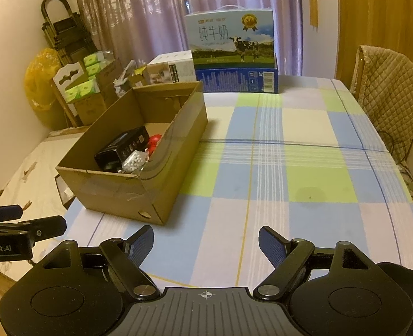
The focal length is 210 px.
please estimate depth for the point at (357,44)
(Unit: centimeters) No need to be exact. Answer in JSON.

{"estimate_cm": 58}

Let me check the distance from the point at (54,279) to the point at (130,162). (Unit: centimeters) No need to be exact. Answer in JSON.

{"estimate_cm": 39}

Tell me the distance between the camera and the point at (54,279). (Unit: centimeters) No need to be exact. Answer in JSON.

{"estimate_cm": 5}

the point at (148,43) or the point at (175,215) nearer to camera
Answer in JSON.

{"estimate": "point at (175,215)"}

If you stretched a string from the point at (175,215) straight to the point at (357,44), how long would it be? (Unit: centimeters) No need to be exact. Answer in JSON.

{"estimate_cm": 90}

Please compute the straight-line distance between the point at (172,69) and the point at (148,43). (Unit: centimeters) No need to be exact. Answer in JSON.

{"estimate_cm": 120}

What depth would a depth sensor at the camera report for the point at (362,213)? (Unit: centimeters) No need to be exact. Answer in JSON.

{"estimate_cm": 31}

